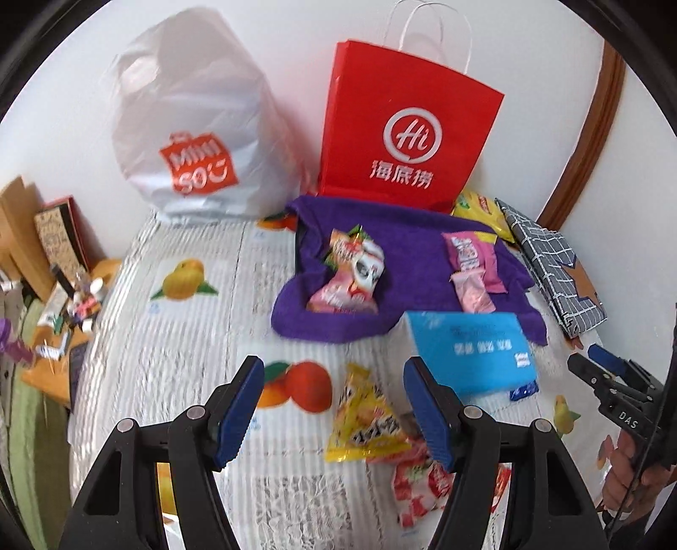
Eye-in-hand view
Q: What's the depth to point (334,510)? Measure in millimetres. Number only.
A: 160
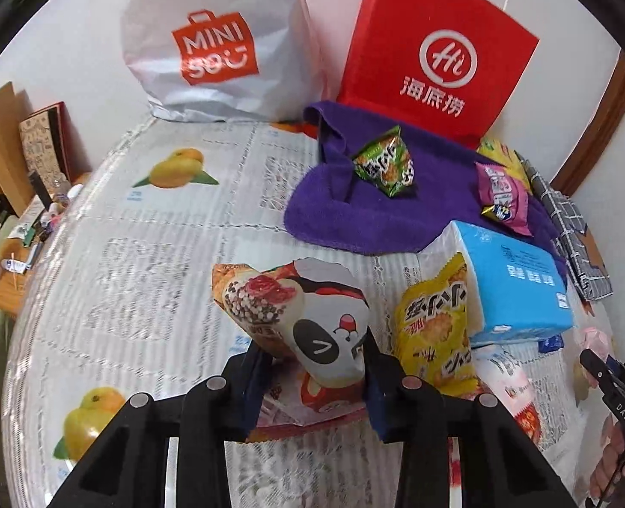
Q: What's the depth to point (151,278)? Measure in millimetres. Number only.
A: 162
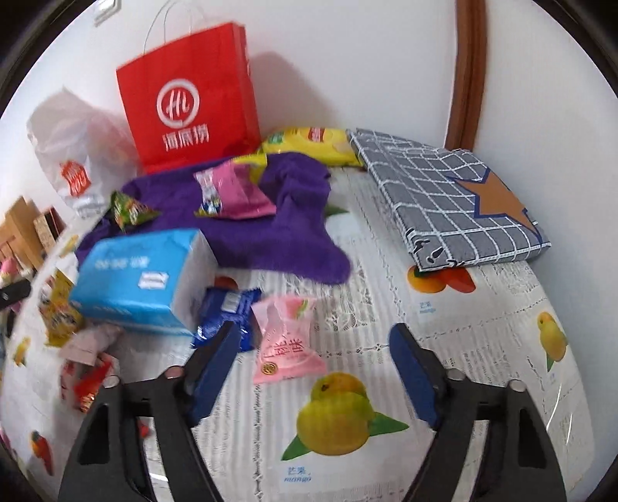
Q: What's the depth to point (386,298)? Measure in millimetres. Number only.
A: 207
